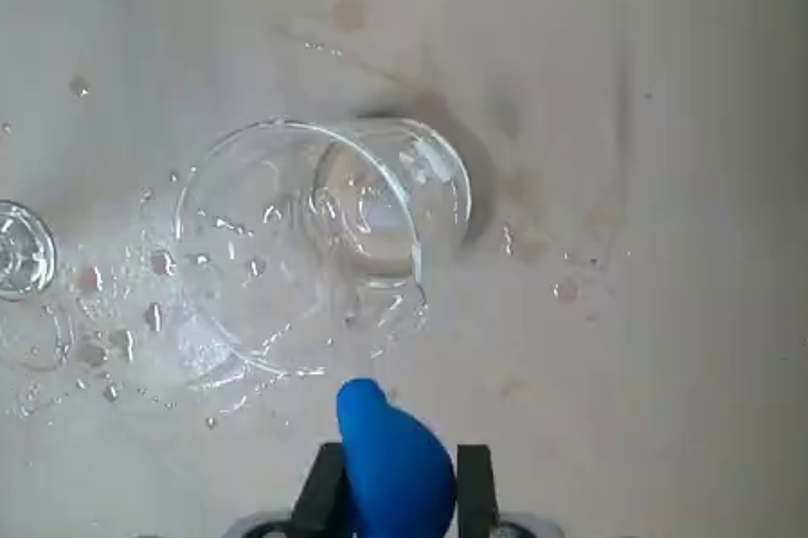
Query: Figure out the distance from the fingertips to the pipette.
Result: 2.0 centimeters
